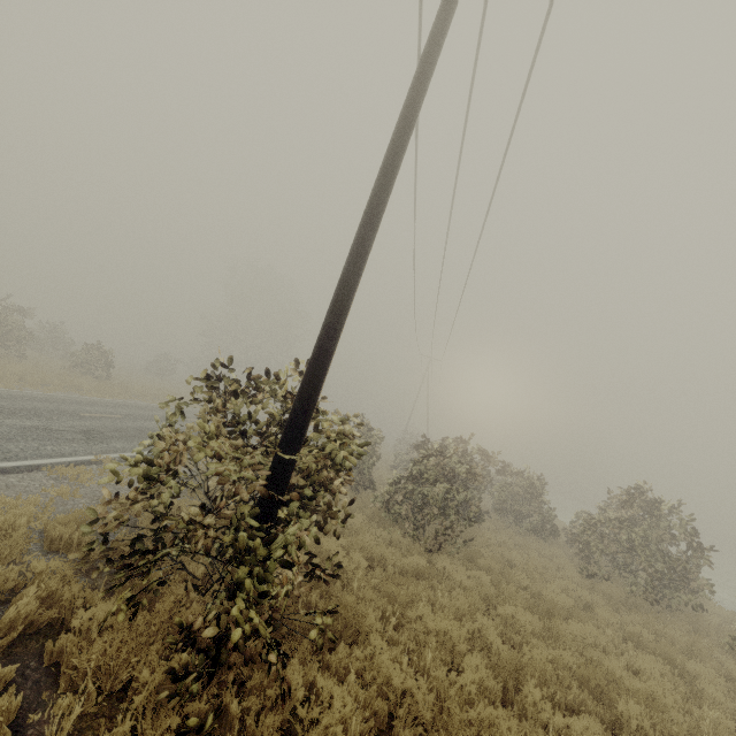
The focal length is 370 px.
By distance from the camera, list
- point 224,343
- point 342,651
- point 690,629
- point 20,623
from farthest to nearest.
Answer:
point 224,343 → point 690,629 → point 342,651 → point 20,623

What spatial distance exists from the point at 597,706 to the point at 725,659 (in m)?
6.50

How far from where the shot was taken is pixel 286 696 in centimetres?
398

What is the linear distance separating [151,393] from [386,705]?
84.7 feet

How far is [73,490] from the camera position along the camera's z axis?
7.51 metres

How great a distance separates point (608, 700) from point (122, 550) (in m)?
8.11

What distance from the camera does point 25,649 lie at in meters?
3.93

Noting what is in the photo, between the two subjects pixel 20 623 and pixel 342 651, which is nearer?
pixel 20 623

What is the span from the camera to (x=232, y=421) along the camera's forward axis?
496 centimetres

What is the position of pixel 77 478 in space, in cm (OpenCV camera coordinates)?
(-640, 245, 811)

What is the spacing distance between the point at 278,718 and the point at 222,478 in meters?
2.70

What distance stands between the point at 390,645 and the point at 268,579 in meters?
3.70

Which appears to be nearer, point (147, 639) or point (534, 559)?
point (147, 639)

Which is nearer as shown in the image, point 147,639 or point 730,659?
point 147,639

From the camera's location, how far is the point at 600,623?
28.4ft

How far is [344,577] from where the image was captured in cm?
706

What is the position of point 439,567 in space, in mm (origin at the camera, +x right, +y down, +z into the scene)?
(1768, 4909, 9055)

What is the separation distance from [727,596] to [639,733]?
23479 millimetres

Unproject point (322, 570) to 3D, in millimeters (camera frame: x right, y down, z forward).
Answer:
(-725, 3238, 5871)

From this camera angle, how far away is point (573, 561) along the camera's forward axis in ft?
48.3

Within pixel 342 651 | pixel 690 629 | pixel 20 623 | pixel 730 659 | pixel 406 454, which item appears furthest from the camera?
pixel 406 454

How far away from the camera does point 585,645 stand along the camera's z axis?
7809 millimetres

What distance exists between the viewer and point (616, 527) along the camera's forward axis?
12.2 metres
